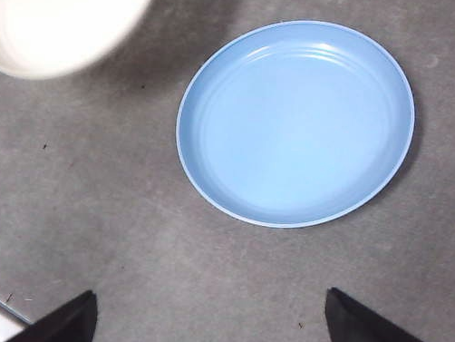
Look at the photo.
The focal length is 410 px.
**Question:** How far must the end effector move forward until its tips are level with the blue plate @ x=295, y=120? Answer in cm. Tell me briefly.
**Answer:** 27.0 cm forward.

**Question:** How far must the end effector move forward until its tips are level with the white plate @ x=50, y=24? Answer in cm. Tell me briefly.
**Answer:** 37.8 cm forward.

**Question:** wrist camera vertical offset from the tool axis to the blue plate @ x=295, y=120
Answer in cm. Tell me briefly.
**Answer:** Just 0.9 cm up.

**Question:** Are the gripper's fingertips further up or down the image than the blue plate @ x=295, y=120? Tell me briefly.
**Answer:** The gripper's fingertips are further down in the image.

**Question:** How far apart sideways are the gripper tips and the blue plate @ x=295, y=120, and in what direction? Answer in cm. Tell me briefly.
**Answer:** Close to 7.6 cm right.

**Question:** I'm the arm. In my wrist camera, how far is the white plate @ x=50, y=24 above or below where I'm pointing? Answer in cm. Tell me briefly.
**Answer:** Offset is 9.2 cm up.

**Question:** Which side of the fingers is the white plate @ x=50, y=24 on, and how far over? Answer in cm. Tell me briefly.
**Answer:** Roughly 17.3 cm left.

